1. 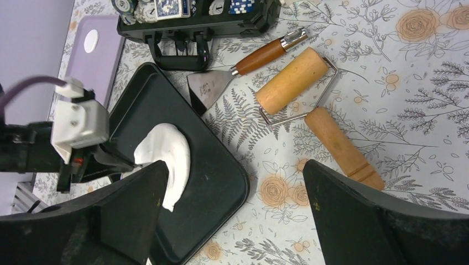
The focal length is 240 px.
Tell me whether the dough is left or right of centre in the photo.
left
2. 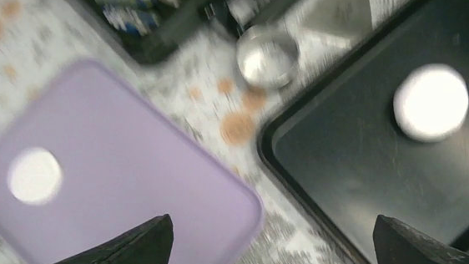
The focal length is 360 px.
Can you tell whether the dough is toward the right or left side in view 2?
right
